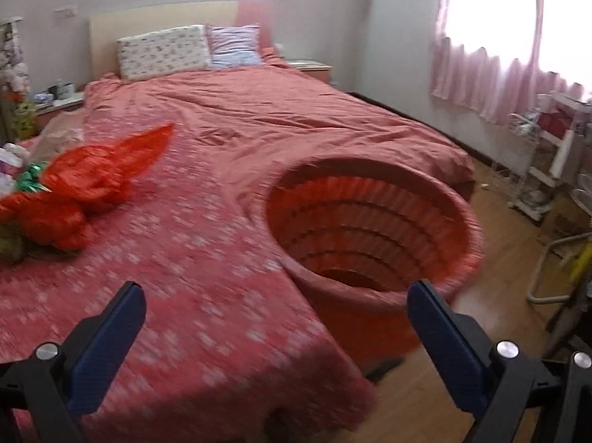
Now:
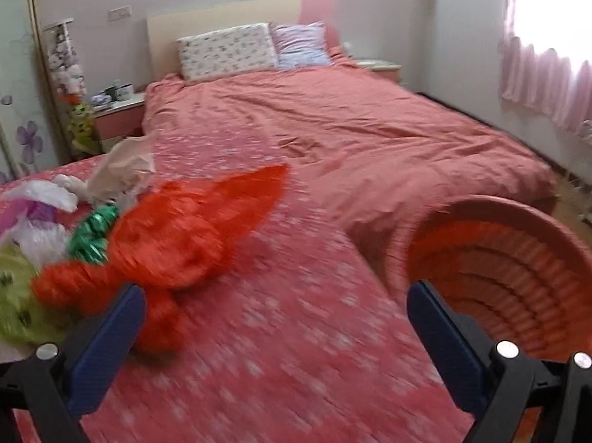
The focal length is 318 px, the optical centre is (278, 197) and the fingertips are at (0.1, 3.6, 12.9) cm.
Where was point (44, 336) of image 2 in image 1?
out of view
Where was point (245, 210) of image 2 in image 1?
[141, 157]
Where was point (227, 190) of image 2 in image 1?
[131, 145]
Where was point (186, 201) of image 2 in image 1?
[98, 150]
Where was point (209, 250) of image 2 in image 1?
[109, 179]
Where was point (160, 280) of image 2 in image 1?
[73, 191]
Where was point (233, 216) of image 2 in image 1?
[132, 161]
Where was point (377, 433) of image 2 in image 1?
[217, 302]
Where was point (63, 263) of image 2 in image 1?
[9, 195]
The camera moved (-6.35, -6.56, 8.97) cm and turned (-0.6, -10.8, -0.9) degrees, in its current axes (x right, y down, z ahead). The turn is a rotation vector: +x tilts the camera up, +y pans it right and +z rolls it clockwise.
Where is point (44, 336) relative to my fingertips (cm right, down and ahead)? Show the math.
Match in image 1: out of view, so can't triangulate
Depth by eye ≈ 17.1 cm
Right of the camera ≈ -17.5 cm
Down from the camera ≈ 10.4 cm
From the fingertips = (right, down, depth) - fingertips = (-17.5, 10.4, 17.1) - (0.1, 3.6, 12.9) = (-17.6, 6.8, 4.2) cm
Between the fingers? no
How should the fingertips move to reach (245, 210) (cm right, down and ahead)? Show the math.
Match in image 1: (141, 157)
Lens distortion: too large to triangulate
Depth by eye ≈ 28.3 cm
Right of the camera = (x - centre x) × depth / focal length = (245 - 278) × 28.3 / 318 = -2.9 cm
Down from the camera = (y - centre y) × depth / focal length = (210 - 197) × 28.3 / 318 = 1.2 cm
From the fingertips = (right, down, depth) - fingertips = (-2.9, 1.2, 28.3) - (0.1, 3.6, 12.9) = (-3.0, -2.4, 15.4) cm
Between the fingers? no
